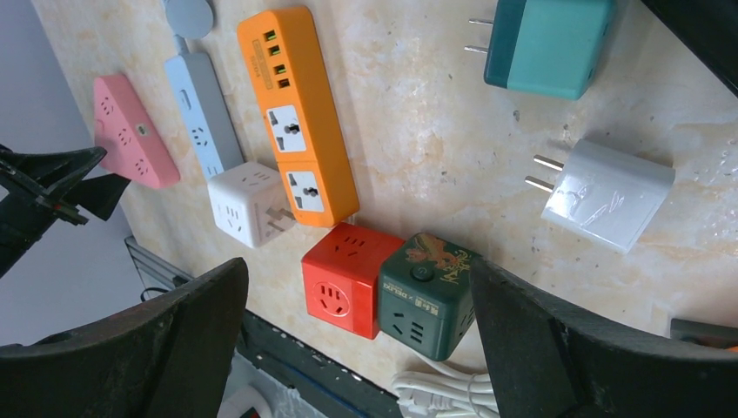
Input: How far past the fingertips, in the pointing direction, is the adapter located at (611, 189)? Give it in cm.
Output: 3.5
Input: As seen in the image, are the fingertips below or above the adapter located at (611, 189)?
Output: Below
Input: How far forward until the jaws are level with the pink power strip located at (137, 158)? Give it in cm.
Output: 28.1
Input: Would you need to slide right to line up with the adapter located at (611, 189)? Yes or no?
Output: Yes
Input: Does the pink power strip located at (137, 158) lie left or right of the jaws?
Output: left
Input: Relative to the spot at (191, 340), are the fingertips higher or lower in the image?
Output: Higher
